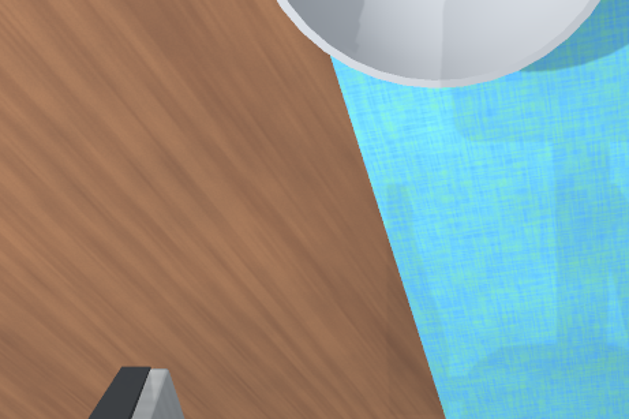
[request] How much more must the gripper move forward for its fingers to be level with point x=550, y=281?
[reply] 182 millimeters
[request] Where does point x=550, y=281 sit laterally compared with the fingertips?
[reply] right by 60 millimeters
